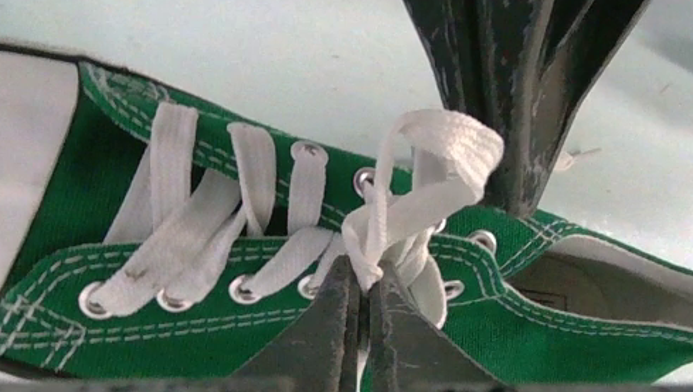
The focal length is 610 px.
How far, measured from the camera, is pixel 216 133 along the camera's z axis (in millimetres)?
151

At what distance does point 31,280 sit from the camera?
0.138 m

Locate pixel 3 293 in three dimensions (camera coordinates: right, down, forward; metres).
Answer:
(-0.076, 0.022, 0.138)

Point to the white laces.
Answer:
(431,174)

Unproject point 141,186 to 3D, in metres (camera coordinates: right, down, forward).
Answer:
(-0.049, -0.002, 0.149)

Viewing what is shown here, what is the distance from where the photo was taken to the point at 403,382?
0.076 meters

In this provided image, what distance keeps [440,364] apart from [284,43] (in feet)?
0.568

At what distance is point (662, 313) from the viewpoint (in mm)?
199

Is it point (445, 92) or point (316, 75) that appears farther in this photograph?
point (316, 75)

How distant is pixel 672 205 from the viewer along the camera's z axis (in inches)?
11.72

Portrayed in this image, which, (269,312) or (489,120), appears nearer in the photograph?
(489,120)

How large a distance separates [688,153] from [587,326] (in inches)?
7.08

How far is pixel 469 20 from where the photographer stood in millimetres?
108

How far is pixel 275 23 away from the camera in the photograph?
23.2cm

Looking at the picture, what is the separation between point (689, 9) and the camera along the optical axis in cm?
35.2

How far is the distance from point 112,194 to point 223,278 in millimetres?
33

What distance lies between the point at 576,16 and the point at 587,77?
0.024m

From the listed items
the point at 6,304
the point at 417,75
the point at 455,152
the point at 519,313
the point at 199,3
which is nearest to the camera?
the point at 455,152
